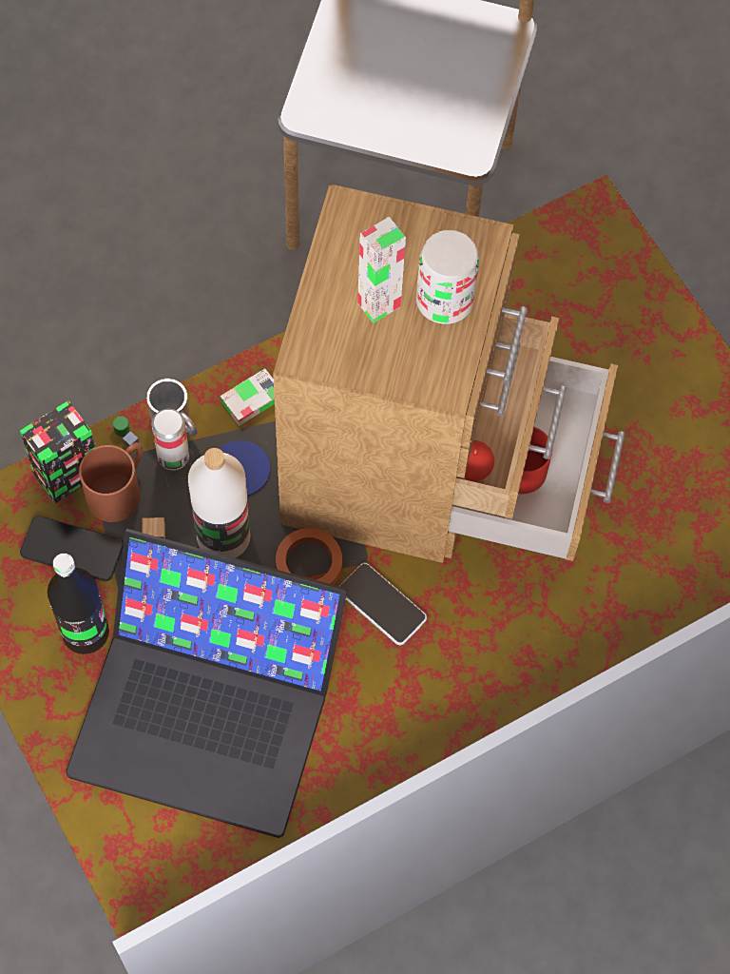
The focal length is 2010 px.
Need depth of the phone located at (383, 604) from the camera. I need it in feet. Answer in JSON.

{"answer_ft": 10.6}

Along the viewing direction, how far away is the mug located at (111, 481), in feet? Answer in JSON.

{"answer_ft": 10.9}

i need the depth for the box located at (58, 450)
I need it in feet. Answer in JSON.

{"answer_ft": 10.4}

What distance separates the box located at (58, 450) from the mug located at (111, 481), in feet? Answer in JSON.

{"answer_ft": 0.6}

